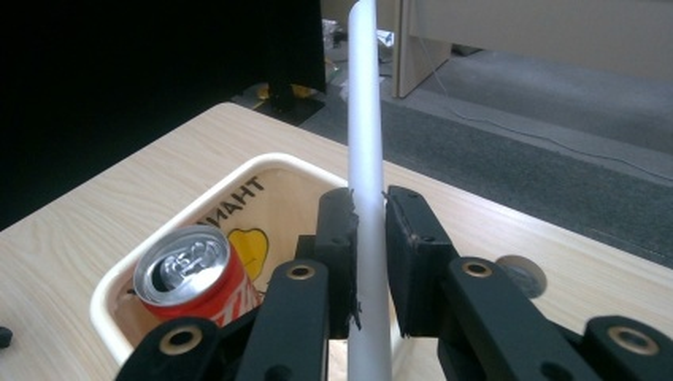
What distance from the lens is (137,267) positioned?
0.637 ft

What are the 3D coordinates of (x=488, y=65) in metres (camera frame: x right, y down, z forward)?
(0.861, -0.704, 1.944)

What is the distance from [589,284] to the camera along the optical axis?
0.324 metres

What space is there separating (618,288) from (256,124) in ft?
1.662

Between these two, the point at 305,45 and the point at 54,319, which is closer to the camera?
the point at 54,319

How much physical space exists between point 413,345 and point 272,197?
176mm

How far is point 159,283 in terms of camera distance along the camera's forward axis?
0.620 feet

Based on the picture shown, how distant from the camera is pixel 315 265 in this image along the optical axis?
0.227 feet

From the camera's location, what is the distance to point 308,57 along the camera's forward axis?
1608 mm

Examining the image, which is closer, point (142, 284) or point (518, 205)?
point (142, 284)

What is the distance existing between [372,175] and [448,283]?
41 millimetres

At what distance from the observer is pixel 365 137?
4.36 inches

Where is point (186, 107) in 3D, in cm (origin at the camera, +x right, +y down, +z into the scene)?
(-55.2, -30.7, 127.0)

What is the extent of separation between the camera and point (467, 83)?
1.824 meters

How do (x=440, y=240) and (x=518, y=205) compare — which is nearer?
(x=440, y=240)

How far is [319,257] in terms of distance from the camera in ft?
0.244

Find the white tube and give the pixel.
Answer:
(365,150)

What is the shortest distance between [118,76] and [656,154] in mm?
1940
